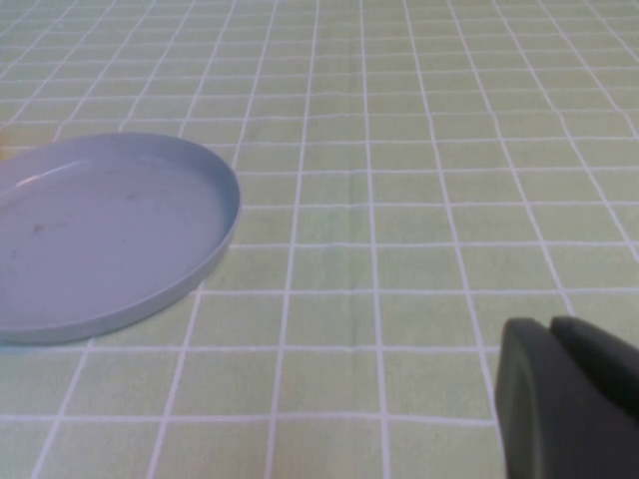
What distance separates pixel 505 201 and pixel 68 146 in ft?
0.99

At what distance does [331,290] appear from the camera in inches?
13.11

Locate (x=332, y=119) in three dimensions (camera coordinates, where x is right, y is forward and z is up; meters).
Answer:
(0.012, 0.489, 0.108)

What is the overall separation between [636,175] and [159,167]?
32.8cm

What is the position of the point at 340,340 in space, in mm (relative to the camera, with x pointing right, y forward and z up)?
(12, 304, -44)

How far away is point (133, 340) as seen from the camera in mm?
308

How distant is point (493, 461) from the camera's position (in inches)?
9.85

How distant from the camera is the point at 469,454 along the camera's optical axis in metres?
0.25

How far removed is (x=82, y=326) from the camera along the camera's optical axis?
300mm

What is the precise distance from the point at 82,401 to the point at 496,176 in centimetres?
29.4

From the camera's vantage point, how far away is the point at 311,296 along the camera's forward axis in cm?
32.9

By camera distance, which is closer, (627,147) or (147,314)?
(147,314)

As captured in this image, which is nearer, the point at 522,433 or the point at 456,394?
the point at 522,433

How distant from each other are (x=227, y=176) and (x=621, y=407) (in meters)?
0.34

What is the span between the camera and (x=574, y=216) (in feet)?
1.24

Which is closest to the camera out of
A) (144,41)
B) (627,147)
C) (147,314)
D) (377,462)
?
(377,462)

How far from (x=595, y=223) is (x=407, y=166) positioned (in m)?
0.13

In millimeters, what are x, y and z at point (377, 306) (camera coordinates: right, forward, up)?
(32, 322, -29)

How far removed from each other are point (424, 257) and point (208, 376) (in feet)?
0.47

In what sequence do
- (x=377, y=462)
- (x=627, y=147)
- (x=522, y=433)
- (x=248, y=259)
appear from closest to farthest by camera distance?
(x=522, y=433), (x=377, y=462), (x=248, y=259), (x=627, y=147)

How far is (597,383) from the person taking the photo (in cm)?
9.0

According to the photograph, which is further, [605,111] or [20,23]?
[20,23]

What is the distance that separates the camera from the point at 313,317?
0.32 metres
